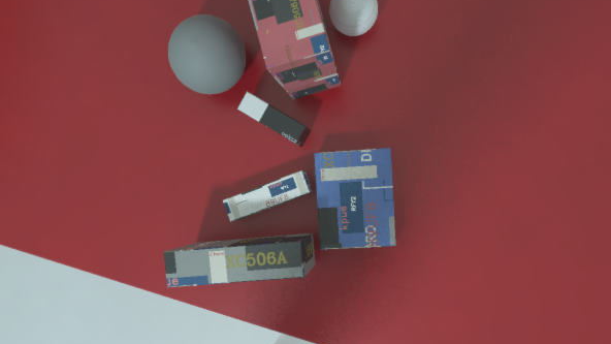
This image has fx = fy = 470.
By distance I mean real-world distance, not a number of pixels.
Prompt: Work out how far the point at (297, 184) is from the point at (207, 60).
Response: Approximately 12.8 cm

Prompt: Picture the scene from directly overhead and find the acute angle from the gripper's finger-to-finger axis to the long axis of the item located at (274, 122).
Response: Approximately 31 deg

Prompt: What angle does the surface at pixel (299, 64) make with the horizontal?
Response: Approximately 89 deg

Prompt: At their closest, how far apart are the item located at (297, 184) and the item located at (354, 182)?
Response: Approximately 0.7 cm

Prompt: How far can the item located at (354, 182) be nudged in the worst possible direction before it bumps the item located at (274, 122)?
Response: Approximately 1.7 cm

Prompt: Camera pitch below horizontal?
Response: Approximately 81 deg

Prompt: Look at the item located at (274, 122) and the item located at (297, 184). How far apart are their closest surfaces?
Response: Approximately 2.3 cm

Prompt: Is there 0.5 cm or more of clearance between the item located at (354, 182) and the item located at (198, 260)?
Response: Yes

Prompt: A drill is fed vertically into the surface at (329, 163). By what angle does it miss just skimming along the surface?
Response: Approximately 90 deg

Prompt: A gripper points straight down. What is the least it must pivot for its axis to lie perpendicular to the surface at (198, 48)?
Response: Approximately 10 deg

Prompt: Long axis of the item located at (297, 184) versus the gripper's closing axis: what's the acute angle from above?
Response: Approximately 20 deg

